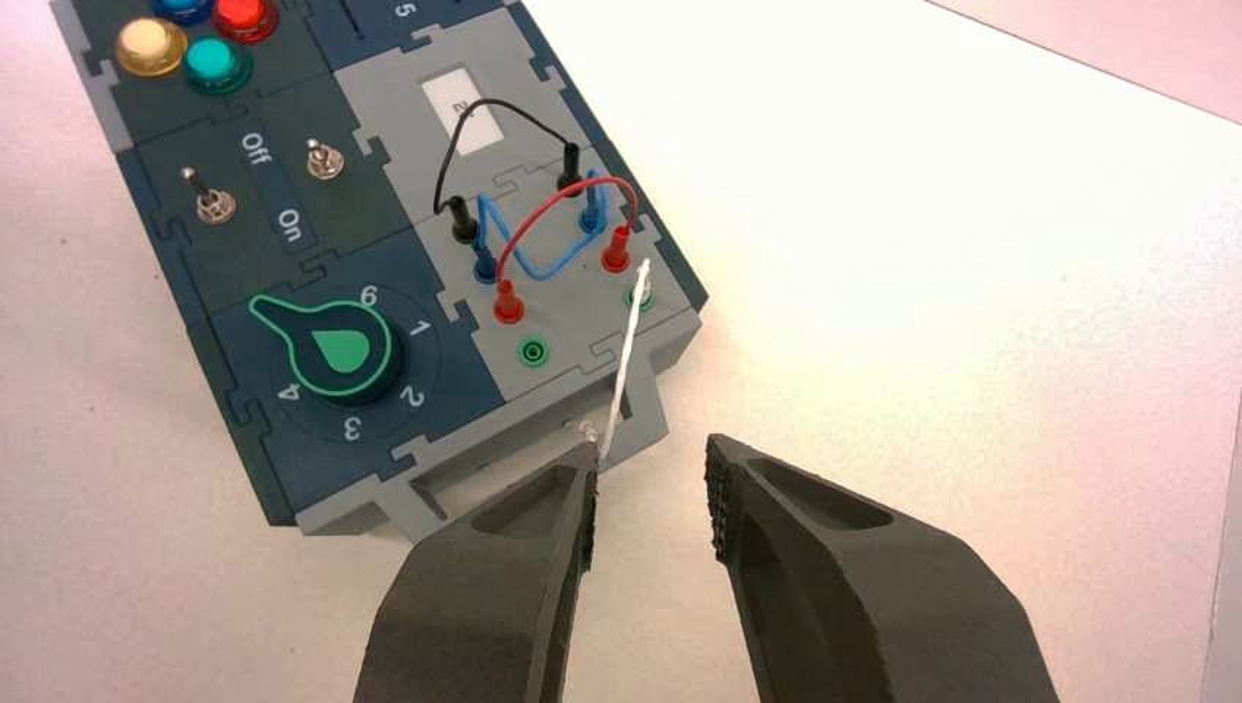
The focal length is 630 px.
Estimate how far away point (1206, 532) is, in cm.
37.4
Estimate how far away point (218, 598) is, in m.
0.324
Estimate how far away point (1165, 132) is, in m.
0.454
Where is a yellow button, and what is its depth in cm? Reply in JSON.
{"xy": [153, 40], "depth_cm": 30.9}
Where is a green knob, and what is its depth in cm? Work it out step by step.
Location: (343, 344)
Opposite edges: (321, 395), (327, 303)
Span in the image = sqrt((327 - 321)^2 + (395 - 303)^2) = 92 px
Physical span ≈ 4.0 cm
Distance = focal length * physical span / span in the image = 630 * 4.0 / 92 = 27.4 cm
